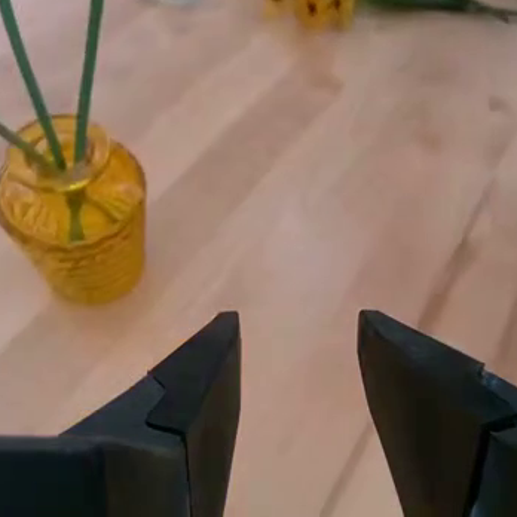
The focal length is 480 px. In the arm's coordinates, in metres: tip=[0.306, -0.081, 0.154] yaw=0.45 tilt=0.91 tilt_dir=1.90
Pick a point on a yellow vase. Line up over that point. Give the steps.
Yellow vase: pixel (80, 242)
Spot straight below the gripper: (222, 455)
Gap right in the image ≈ -0.075 m
Gap up in the image ≈ 0.079 m
Image right, in the arm's axes = (cos(yaw), sin(yaw)) = (cos(0.45), sin(0.45)) = (0.900, 0.435)
Image up, in the arm's axes = (-sin(yaw), cos(yaw)) = (-0.435, 0.900)
Move = gap right * image right + gap up * image up = -0.075 * (0.900, 0.435) + 0.079 * (-0.435, 0.900) = (-0.102, 0.038) m
New position = tip + move = (0.306, -0.081) + (-0.102, 0.038) = (0.204, -0.043) m
Length of the move = sqrt((-0.102)^2 + 0.038^2) = 0.109 m
Lined up already (within 0.02 m)? 0.109 >= 0.02, so no
